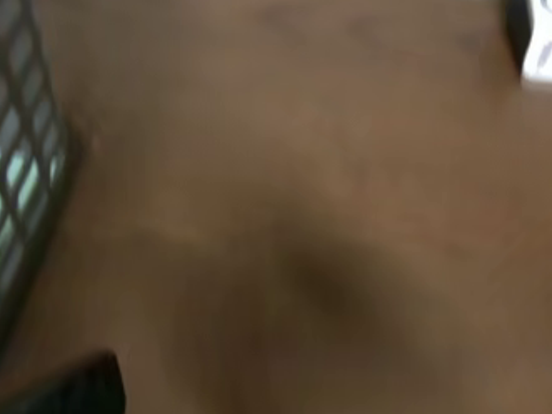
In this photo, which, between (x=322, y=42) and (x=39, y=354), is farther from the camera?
(x=322, y=42)

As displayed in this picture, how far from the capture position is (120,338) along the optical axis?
36.2 cm

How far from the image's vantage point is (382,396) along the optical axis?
1.109 ft

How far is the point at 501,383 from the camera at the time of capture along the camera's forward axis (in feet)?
1.116

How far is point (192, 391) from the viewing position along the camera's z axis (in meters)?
0.343

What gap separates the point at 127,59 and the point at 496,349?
38.8cm

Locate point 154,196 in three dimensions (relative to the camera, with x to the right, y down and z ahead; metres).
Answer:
(-0.087, -0.008, 0.421)

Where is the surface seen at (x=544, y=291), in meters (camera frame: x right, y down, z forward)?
(0.198, 0.063, 0.375)

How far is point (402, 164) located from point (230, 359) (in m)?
0.205

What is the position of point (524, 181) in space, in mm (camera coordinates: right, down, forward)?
(210, -22, 430)

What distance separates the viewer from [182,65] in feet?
1.633

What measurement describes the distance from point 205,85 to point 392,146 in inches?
6.69

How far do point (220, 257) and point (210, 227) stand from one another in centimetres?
2.6

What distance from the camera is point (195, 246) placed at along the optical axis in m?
0.398

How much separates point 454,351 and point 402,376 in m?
0.040

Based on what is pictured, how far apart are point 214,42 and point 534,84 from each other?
0.311 metres

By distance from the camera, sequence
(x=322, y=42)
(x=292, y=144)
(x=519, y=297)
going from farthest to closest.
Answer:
(x=322, y=42), (x=292, y=144), (x=519, y=297)

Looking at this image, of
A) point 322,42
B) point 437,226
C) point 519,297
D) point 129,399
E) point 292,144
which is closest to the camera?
point 129,399

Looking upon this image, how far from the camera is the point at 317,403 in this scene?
0.337 meters

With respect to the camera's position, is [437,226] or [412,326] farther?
[437,226]

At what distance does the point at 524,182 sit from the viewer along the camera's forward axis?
429 millimetres

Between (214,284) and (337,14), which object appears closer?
(214,284)

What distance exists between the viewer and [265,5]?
54.8 cm
